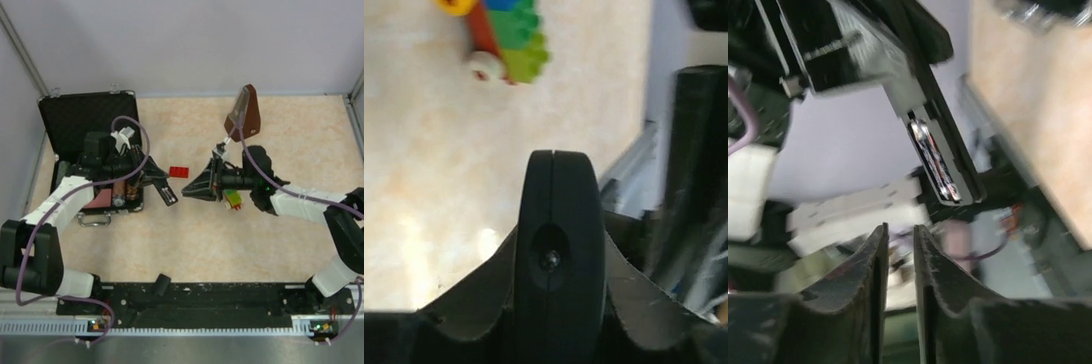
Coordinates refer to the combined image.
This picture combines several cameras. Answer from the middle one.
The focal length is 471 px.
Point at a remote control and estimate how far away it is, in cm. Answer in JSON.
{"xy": [558, 226], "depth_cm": 8.0}
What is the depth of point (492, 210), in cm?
43.7
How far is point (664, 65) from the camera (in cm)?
82.1
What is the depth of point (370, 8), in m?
0.267
